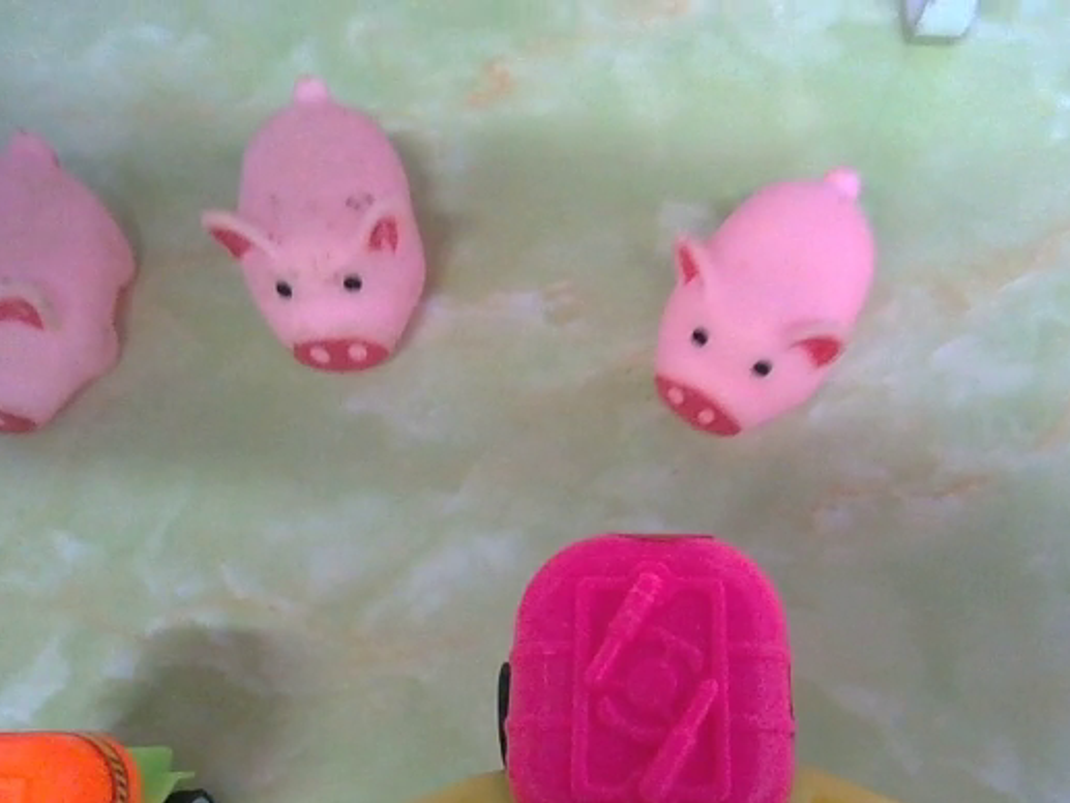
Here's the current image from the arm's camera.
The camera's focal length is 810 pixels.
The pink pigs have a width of three centimetres.
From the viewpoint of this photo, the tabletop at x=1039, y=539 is fifteen centimetres away.
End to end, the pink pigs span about four centimetres.
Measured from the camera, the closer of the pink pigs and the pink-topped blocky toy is the pink-topped blocky toy.
